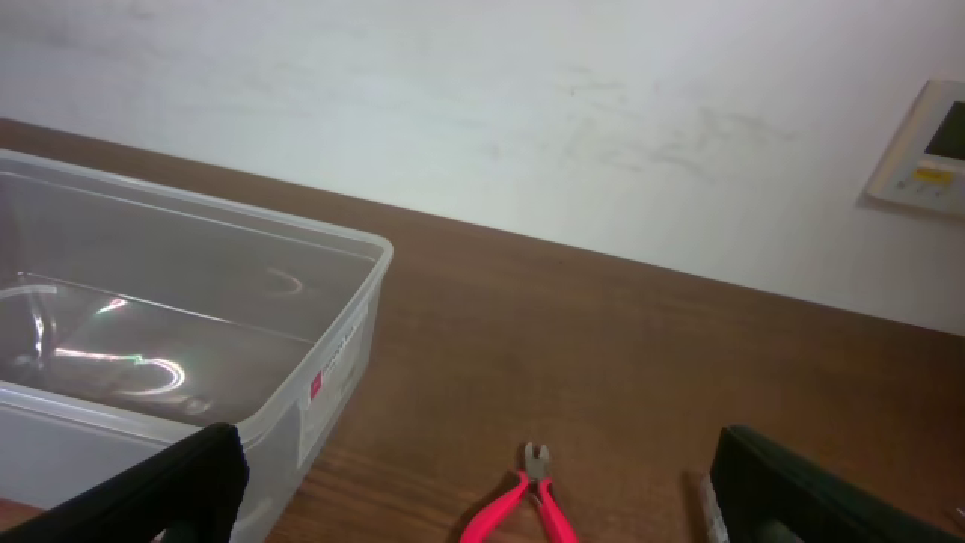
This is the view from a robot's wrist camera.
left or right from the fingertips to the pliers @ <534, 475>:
right
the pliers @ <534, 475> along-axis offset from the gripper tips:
5.9 inches
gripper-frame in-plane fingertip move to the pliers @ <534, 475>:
1.3 inches right, 6.7 inches down
